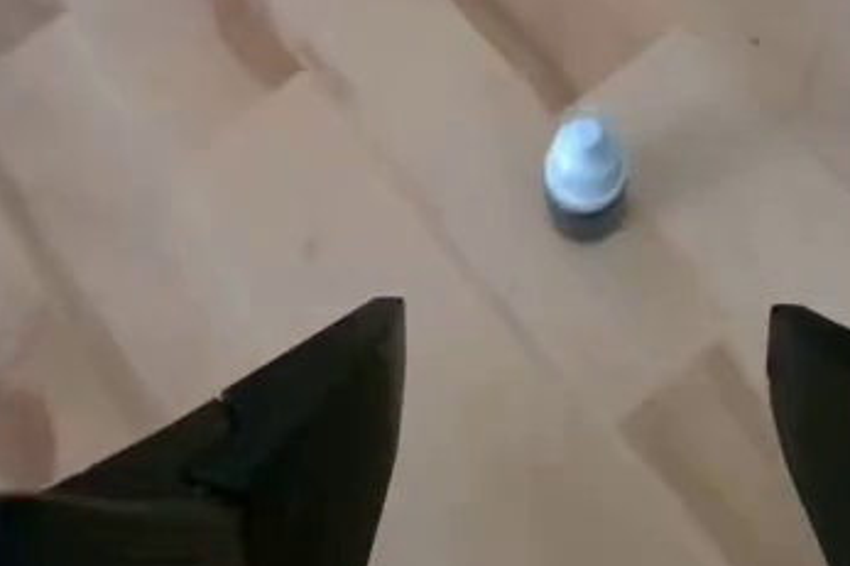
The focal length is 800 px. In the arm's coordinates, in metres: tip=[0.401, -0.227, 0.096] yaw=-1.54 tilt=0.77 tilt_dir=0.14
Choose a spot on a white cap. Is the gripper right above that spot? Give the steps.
White cap: at (586, 158)
Going straight down, the gripper lands at: (612, 431)
Gap right in the picture ≈ -0.003 m
Gap up in the picture ≈ 0.046 m
Picture right, in the arm's axes = (cos(yaw), sin(yaw)) = (cos(-1.54), sin(-1.54)) = (0.031, -1.000)
Picture up, in the arm's axes = (-sin(yaw), cos(yaw)) = (1.000, 0.031)
Move = gap right × picture right + gap up × picture up = -0.003 × (0.031, -1.000) + 0.046 × (1.000, 0.031) = (0.046, 0.004) m
Target = tip + move = (0.401, -0.227) + (0.046, 0.004) = (0.447, -0.223) m
Distance to move = √(0.046² + 0.004²) = 0.046 m
Lined up (within 0.02 m)? 0.046 ≥ 0.02, so no
